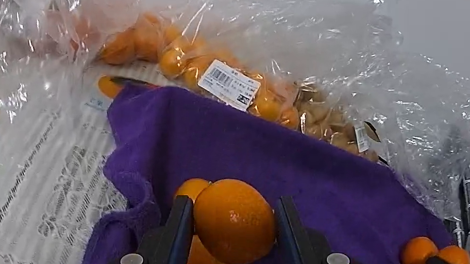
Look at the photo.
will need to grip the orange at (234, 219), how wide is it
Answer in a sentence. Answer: I'd estimate 0.029 m.
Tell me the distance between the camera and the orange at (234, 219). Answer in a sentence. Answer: It's about 0.104 m away.
